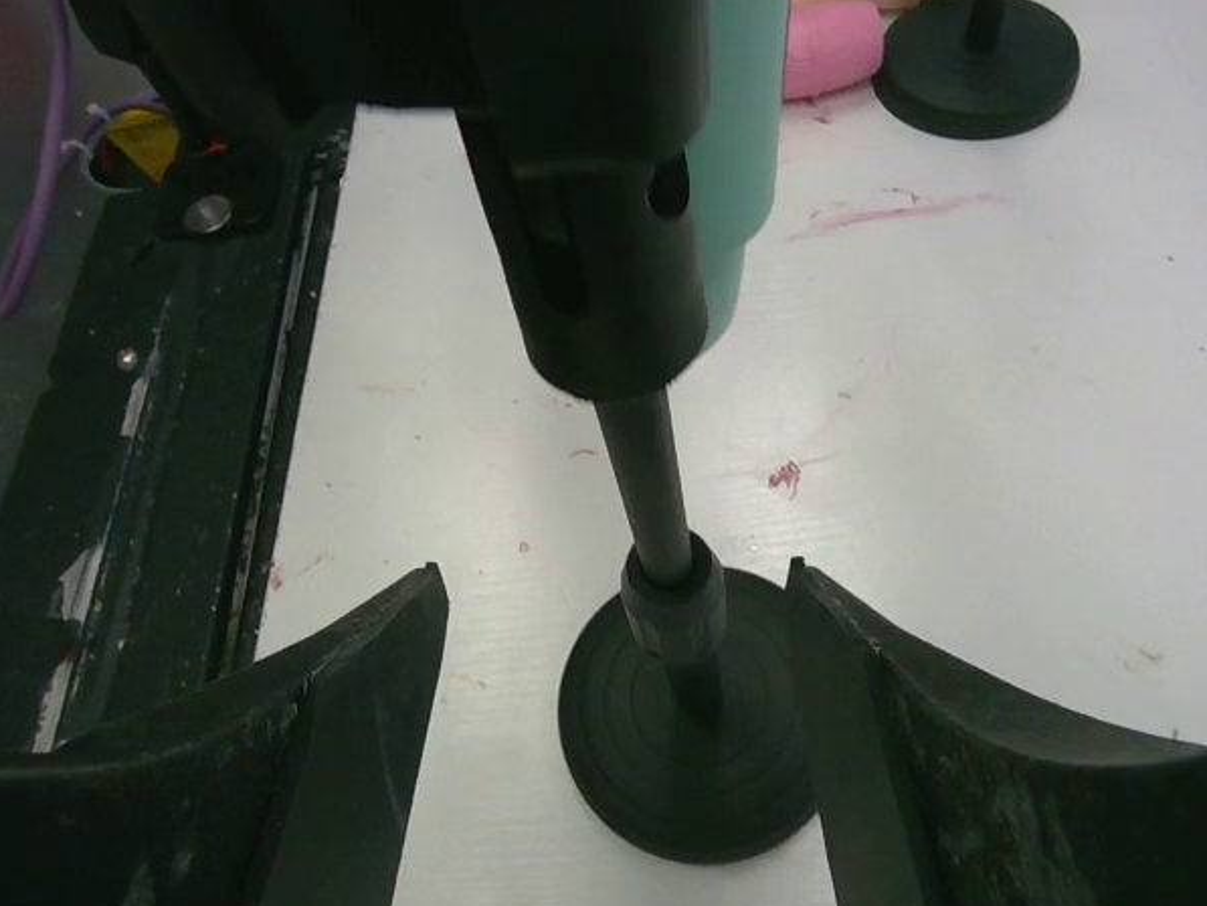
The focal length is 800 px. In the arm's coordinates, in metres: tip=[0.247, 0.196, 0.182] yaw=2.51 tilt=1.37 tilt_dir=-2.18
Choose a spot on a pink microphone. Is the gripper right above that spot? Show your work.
Pink microphone: pixel (836, 39)
Where the gripper would land: (614, 588)
Gap right in the image: about 0.099 m
Gap up in the image: about 0.356 m
Image right, in the arm's axes = (cos(yaw), sin(yaw)) = (cos(2.51), sin(2.51)) = (-0.807, 0.590)
Image up, in the arm's axes = (-sin(yaw), cos(yaw)) = (-0.590, -0.807)
Move = gap right * image right + gap up * image up = 0.099 * (-0.807, 0.590) + 0.356 * (-0.590, -0.807) = (-0.290, -0.229) m
Target = tip + move = (0.247, 0.196) + (-0.290, -0.229) = (-0.043, -0.033) m
Length of the move = sqrt((-0.290)^2 + (-0.229)^2) = 0.370 m
Lined up (within 0.02 m)? 0.370 >= 0.02, so no
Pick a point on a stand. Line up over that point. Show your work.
Stand: pixel (985, 65)
Where the gripper would land: (614, 588)
Gap right in the image: about 0.180 m
Gap up in the image: about 0.346 m
Image right, in the arm's axes = (cos(yaw), sin(yaw)) = (cos(2.51), sin(2.51)) = (-0.807, 0.590)
Image up, in the arm's axes = (-sin(yaw), cos(yaw)) = (-0.590, -0.807)
Move = gap right * image right + gap up * image up = 0.180 * (-0.807, 0.590) + 0.346 * (-0.590, -0.807) = (-0.349, -0.173) m
Target = tip + move = (0.247, 0.196) + (-0.349, -0.173) = (-0.102, 0.023) m
Length of the move = sqrt((-0.349)^2 + (-0.173)^2) = 0.390 m
Lined up before moving (within 0.02 m)? 0.390 >= 0.02, so no
